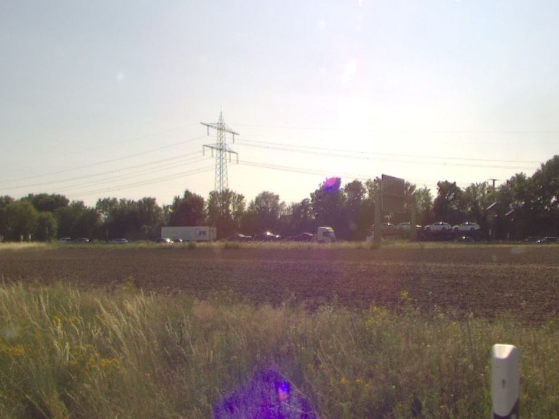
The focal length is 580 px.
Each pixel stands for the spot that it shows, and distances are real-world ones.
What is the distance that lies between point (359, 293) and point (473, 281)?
159 inches

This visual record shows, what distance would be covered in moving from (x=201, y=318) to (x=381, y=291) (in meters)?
5.95

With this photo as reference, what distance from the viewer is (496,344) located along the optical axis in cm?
587

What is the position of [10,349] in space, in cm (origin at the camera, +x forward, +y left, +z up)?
(700, 322, -162)

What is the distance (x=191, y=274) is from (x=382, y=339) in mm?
14137

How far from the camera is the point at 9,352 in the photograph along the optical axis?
21.6 feet

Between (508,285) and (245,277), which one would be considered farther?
(245,277)

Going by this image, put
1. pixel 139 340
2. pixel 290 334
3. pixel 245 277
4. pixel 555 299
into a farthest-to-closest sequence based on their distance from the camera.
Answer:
pixel 245 277, pixel 555 299, pixel 290 334, pixel 139 340

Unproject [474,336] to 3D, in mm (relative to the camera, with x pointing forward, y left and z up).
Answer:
(5424, -1870, -1167)

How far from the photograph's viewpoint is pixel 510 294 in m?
12.1

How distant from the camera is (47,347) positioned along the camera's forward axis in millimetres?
6658

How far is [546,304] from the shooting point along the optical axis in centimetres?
1052

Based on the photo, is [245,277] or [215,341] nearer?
[215,341]

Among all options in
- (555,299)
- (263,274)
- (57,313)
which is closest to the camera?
(57,313)

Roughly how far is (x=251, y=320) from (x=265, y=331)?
82 cm

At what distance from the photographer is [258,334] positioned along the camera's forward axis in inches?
263

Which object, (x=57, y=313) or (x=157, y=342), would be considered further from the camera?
(x=57, y=313)

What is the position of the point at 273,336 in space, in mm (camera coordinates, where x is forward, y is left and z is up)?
(6956, 62, -1485)

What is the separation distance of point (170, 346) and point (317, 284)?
770 cm

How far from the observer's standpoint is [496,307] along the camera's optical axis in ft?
33.4

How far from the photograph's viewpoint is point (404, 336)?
606cm

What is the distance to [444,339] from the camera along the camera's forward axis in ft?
18.8

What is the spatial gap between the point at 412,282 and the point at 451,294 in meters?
2.82
